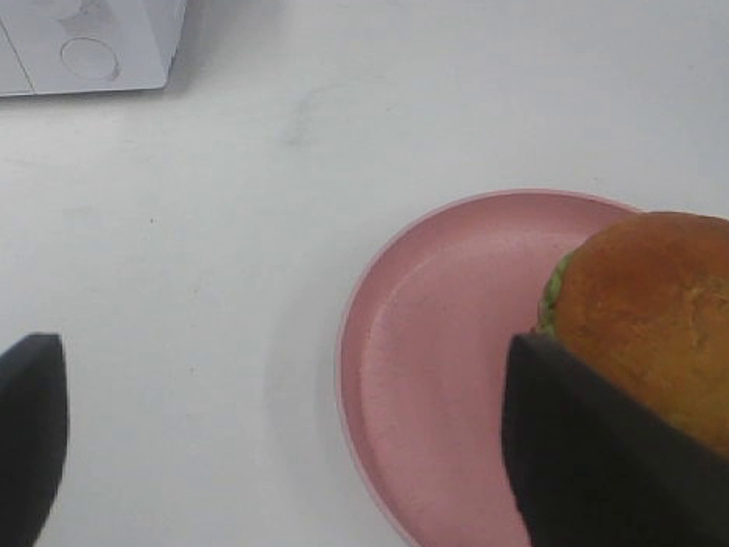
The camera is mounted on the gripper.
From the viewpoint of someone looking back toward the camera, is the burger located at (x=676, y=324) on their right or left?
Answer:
left
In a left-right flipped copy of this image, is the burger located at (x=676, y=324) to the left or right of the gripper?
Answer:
left
